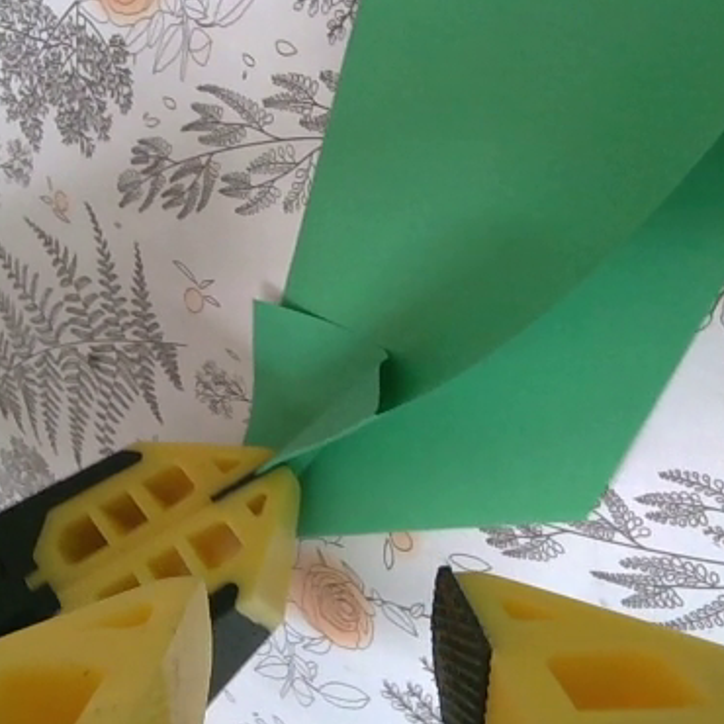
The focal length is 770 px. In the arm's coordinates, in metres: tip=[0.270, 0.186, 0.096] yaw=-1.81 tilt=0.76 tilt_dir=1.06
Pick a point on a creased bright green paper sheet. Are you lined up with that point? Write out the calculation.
Creased bright green paper sheet: at (574, 110)
Spot straight below the gripper: (601, 413)
Offset right in the image ≈ -0.009 m
Offset up in the image ≈ 0.059 m
Image right, in the arm's axes = (cos(yaw), sin(yaw)) = (cos(-1.81), sin(-1.81)) = (-0.237, -0.972)
Image up, in the arm's axes = (-sin(yaw), cos(yaw)) = (0.972, -0.237)
Move = offset right × image right + offset up × image up = -0.009 × (-0.237, -0.972) + 0.059 × (0.972, -0.237) = (0.059, -0.005) m
Goal = tip + move = (0.270, 0.186) + (0.059, -0.005) = (0.329, 0.181) m
Distance to move = √(0.059² + (-0.005)²) = 0.059 m
Lined up (within 0.02 m)? 0.059 ≥ 0.02, so no
